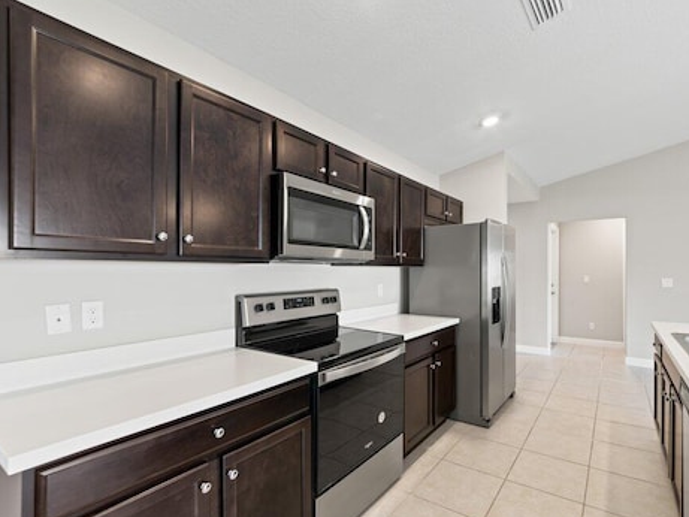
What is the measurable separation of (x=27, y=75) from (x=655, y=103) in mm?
4470

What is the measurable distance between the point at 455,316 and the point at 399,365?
3.41ft

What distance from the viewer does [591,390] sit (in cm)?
371

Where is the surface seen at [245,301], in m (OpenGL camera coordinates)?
(-0.53, -0.24, -2.16)

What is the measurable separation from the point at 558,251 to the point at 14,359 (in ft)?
22.3

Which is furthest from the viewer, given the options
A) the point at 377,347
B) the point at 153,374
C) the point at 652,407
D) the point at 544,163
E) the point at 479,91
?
the point at 544,163

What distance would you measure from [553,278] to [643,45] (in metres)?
4.37

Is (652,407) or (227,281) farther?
(652,407)

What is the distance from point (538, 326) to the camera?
535 centimetres

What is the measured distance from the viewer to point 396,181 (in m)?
2.94

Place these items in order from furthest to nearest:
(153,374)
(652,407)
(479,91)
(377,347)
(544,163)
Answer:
(544,163)
(652,407)
(479,91)
(377,347)
(153,374)

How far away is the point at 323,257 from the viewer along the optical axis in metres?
2.17

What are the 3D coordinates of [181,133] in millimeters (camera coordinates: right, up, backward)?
(-658, 520, -1642)

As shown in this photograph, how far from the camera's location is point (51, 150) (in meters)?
1.34

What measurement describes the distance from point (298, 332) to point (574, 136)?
11.8ft

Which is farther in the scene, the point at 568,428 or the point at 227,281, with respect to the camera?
the point at 568,428

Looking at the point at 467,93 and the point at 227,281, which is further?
the point at 467,93

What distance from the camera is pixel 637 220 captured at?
15.1 ft

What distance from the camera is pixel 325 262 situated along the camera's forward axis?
2296 millimetres

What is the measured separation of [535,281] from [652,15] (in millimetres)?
4067

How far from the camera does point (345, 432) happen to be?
1.90 m

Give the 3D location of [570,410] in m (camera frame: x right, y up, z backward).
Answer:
(2.15, -1.44, -3.22)

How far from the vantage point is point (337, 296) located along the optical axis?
2.67 metres
